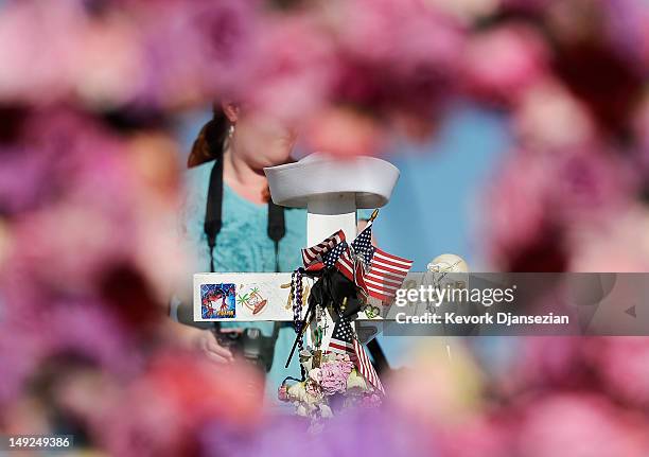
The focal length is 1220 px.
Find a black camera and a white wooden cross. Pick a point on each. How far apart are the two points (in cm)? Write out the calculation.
Black camera: at (249, 345), depth ≈ 259.3 cm
White wooden cross: at (322, 222), depth ≈ 261.6 cm
Offset in the image plane ≈ 30.5 cm
Depth offset = 261.6 - 259.3 = 2.3 cm
Total distance = √(offset in the image plane² + depth offset²) = √(30.5² + 2.3²) = 30.6 cm
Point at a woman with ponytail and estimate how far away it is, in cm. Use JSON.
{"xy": [240, 217], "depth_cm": 263.9}
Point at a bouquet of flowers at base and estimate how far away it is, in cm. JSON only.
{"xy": [328, 386], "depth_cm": 259.6}
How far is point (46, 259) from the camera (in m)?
2.202
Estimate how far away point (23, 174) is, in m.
2.222
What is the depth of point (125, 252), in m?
2.236
